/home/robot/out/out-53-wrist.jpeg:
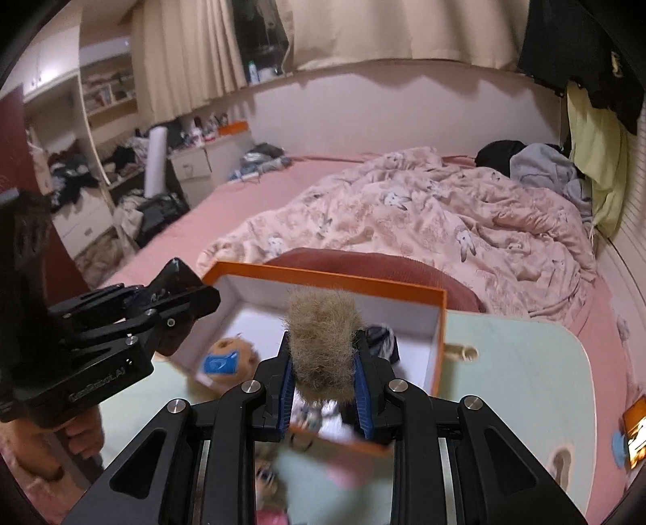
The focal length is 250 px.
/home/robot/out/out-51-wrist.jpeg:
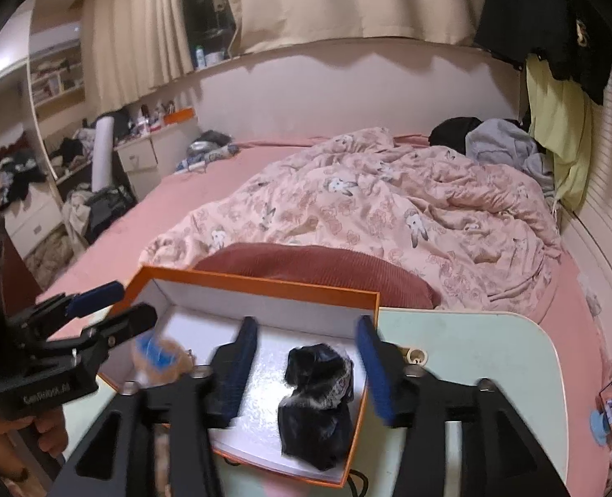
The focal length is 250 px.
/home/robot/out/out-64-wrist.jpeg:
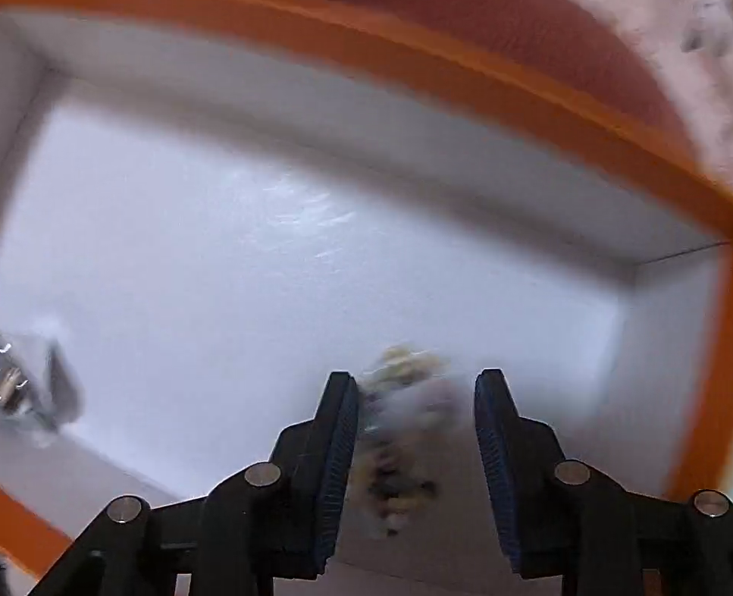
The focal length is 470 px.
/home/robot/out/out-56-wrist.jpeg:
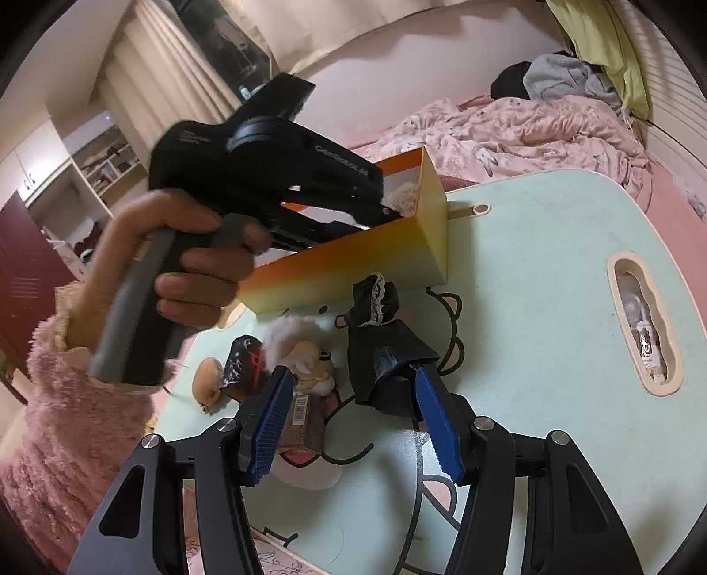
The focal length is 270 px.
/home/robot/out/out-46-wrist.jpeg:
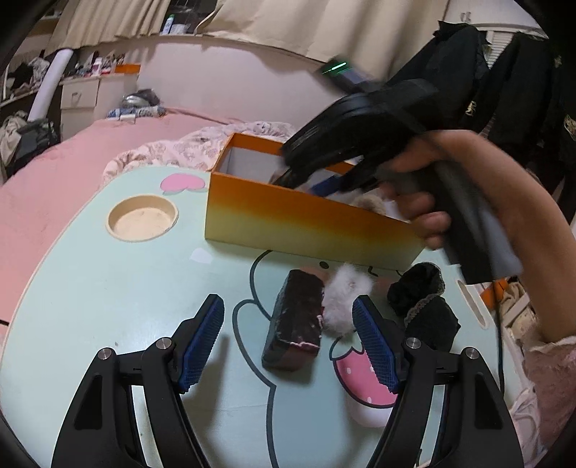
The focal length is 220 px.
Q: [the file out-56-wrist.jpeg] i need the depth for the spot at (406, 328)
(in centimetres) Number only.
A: 15.9
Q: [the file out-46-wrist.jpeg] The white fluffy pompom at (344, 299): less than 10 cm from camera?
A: No.
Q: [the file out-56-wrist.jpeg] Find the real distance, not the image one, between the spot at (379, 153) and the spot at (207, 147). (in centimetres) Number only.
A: 65.0
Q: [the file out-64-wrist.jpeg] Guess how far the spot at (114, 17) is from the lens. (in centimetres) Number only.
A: 9.3
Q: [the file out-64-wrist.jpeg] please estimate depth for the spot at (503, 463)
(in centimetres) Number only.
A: 8.3
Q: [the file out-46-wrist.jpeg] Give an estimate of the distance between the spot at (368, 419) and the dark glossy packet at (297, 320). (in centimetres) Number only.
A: 9.6
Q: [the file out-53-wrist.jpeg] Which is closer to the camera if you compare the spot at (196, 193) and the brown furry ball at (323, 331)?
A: brown furry ball at (323, 331)
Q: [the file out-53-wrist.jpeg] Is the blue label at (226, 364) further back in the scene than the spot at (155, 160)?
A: No.
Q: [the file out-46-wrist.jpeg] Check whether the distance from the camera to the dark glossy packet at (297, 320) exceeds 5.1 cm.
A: Yes.
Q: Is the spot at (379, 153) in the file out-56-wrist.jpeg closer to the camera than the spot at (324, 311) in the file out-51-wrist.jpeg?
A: No.
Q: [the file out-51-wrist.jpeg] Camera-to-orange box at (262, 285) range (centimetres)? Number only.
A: 19.8
